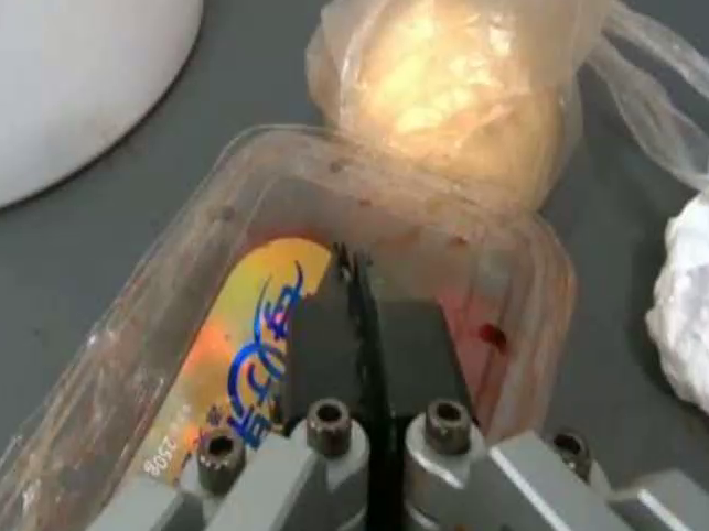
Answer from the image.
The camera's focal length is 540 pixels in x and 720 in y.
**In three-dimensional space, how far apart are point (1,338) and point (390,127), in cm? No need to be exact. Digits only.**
14

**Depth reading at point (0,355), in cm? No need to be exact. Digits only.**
17

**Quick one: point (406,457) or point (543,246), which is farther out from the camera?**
point (543,246)

